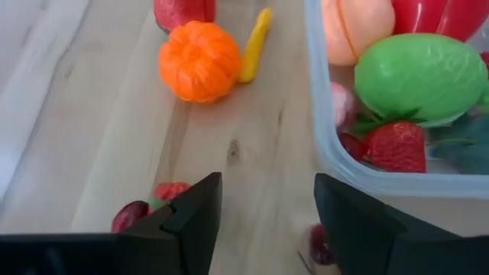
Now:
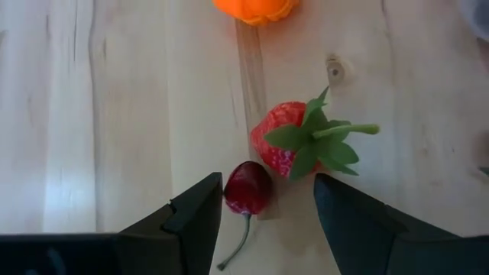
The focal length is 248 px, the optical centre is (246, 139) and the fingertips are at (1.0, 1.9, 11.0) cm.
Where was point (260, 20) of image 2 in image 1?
[190, 100]
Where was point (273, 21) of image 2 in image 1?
[201, 102]
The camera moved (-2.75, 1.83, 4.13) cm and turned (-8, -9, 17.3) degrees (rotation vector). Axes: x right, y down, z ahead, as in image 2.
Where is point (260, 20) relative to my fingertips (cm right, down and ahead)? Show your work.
Match in image 1: (190, 100)
Lens distortion: small
With the camera's turn undone = (190, 100) rotated by (8, 9, -17.3) degrees = (214, 78)
Shift in y = 78 - 20 = 58 px
Pixels from centre = 78 - 139 = -61 px
Depth = (focal length * move down - pixels from centre * move ahead) / shift = (248 * 1.83 - (-61) * 4.13) / 58 = (453.84 - (-251.93)) / 58 = 705.77 / 58 = 12.2 cm
Right of the camera = (x - centre x) * depth / focal length = (260 - 246) * 12.2 / 248 = 0.7 cm
Down from the camera = (y - centre y) * depth / focal length = (20 - 139) * 12.2 / 248 = -5.9 cm
Offset = (right, down, depth) - fingertips = (0.7, -5.9, 12.2) - (1.0, 1.9, 11.0) = (-0.3, -7.8, 1.2) cm
Would the fingertips close on that exact spot? no
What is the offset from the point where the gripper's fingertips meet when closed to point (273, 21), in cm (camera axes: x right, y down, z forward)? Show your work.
Match in image 1: (201, 102)
Lens distortion: small
With the camera's turn undone = (201, 102) rotated by (8, 9, -17.3) degrees = (225, 77)
Shift in y = 77 - 21 = 56 px
Pixels from centre = 77 - 139 = -62 px
Depth = (focal length * move down - pixels from centre * move ahead) / shift = (248 * 1.83 - (-62) * 4.13) / 56 = (453.84 - (-256.06)) / 56 = 709.9 / 56 = 12.7 cm
Right of the camera = (x - centre x) * depth / focal length = (273 - 246) * 12.7 / 248 = 1.4 cm
Down from the camera = (y - centre y) * depth / focal length = (21 - 139) * 12.7 / 248 = -6.0 cm
Offset = (right, down, depth) - fingertips = (1.4, -6.0, 12.7) - (1.0, 1.9, 11.0) = (0.4, -7.9, 1.7) cm
Would the fingertips close on that exact spot? no
